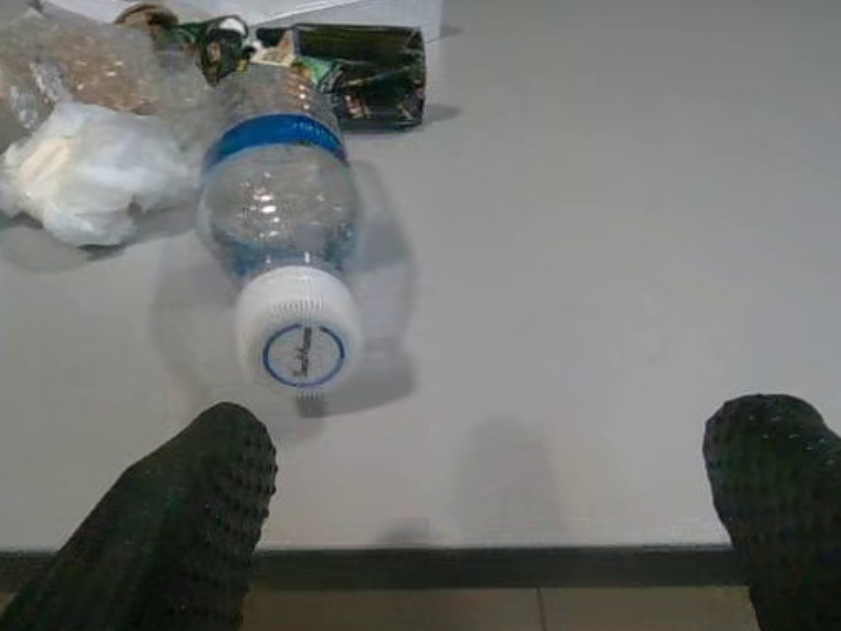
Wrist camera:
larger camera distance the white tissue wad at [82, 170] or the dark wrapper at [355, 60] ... the dark wrapper
